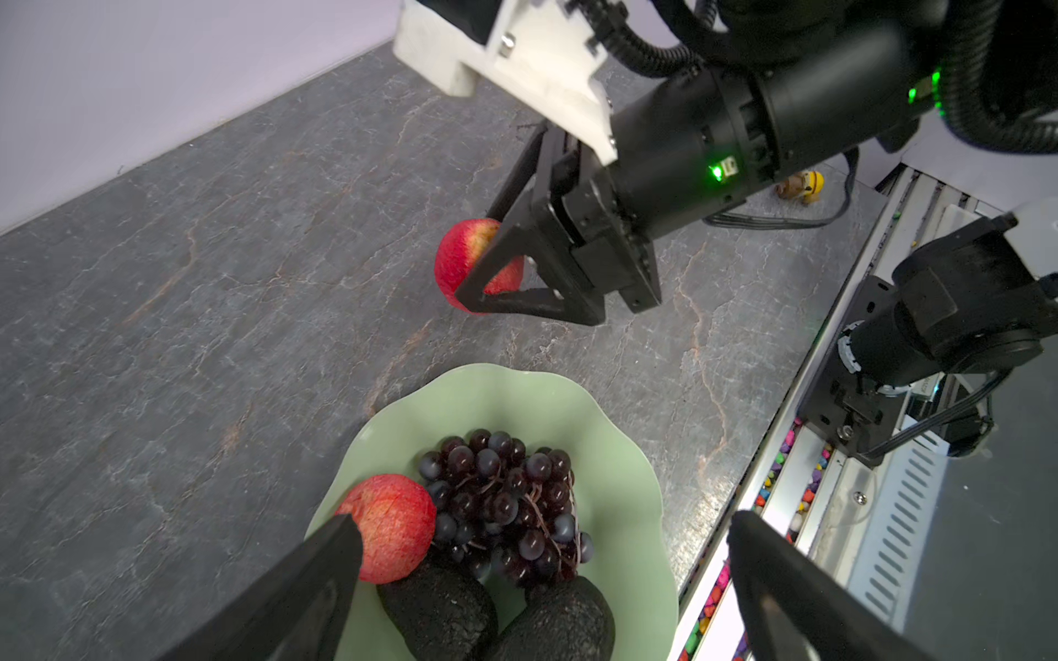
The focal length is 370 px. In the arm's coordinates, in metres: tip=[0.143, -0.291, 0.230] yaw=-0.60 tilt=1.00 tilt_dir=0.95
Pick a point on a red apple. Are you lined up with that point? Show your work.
Red apple: at (391, 508)
Spot straight below the gripper: (517, 553)
Offset right in the picture ≈ -0.073 m
Offset up in the picture ≈ 0.020 m
Picture right, in the arm's axes = (cos(yaw), sin(yaw)) = (cos(-0.60), sin(-0.60)) = (0.825, -0.565)
Picture up, in the arm's axes = (-sin(yaw), cos(yaw)) = (0.565, 0.825)
Move = offset right · picture right + offset up · picture up = -0.073 · (0.825, -0.565) + 0.020 · (0.565, 0.825) = (-0.049, 0.058) m
New position = tip + move = (0.143, -0.291) + (-0.049, 0.058) = (0.094, -0.233) m
Distance to move = √((-0.049)² + 0.058²) = 0.076 m
Lined up (within 0.02 m)? 0.076 ≥ 0.02, so no
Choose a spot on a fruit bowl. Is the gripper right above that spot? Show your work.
Fruit bowl: at (534, 405)
Spot straight below the gripper: (517, 553)
Offset right in the picture ≈ 0.011 m
Offset up in the picture ≈ 0.091 m
Picture right, in the arm's axes = (cos(yaw), sin(yaw)) = (cos(-0.60), sin(-0.60)) = (0.825, -0.565)
Picture up, in the arm's axes = (-sin(yaw), cos(yaw)) = (0.565, 0.825)
Move = offset right · picture right + offset up · picture up = 0.011 · (0.825, -0.565) + 0.091 · (0.565, 0.825) = (0.060, 0.069) m
New position = tip + move = (0.143, -0.291) + (0.060, 0.069) = (0.203, -0.222) m
Distance to move = √(0.060² + 0.069²) = 0.091 m
Lined up (within 0.02 m)? 0.091 ≥ 0.02, so no
